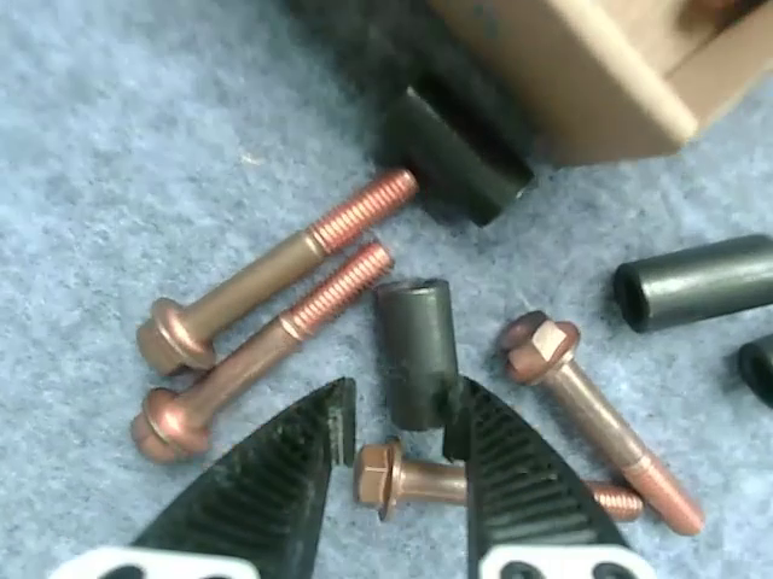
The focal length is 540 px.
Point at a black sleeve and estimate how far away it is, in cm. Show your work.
Location: (417, 351)
Opposite edges: (384, 358), (456, 351)
Apparent size = sqrt((456 - 384)^2 + (358 - 351)^2) = 72 px
Actual size: about 1.7 cm
Depth = focal length * actual size / apparent size = 540 * 1.7 / 72 = 12.8 cm
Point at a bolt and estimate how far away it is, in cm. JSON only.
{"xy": [417, 479], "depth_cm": 13.4}
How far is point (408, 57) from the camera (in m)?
0.130
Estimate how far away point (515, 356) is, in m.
0.127
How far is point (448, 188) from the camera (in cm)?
12.2
